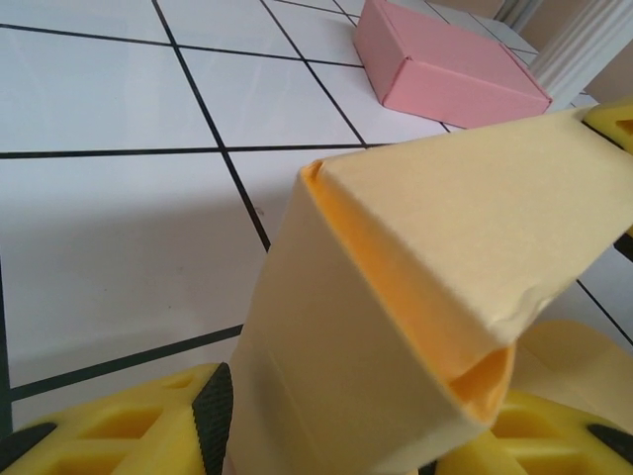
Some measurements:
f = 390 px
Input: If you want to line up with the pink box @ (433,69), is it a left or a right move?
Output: It's right for the pink box @ (433,69).
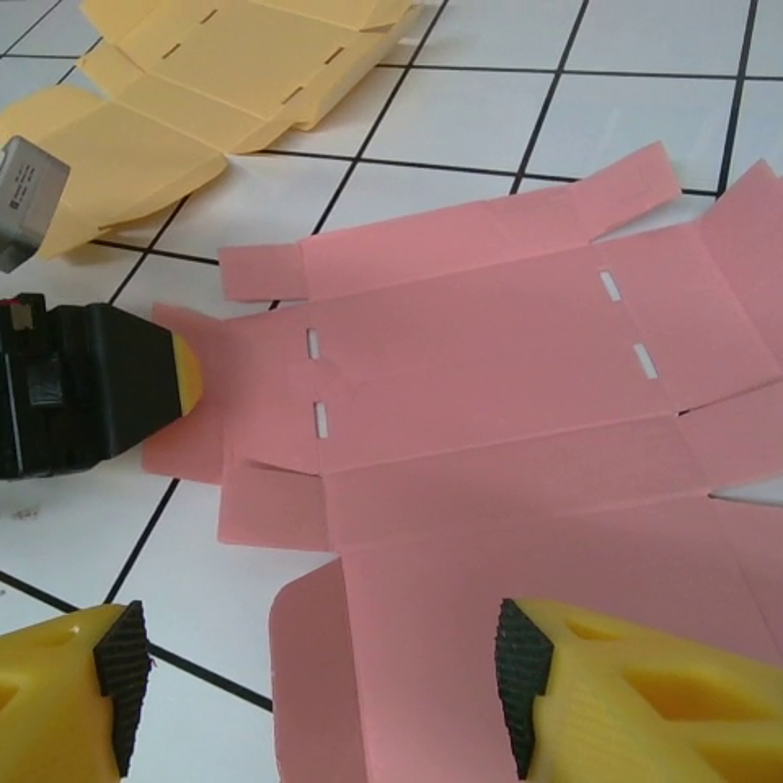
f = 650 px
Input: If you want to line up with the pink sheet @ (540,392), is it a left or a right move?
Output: It's right for the pink sheet @ (540,392).
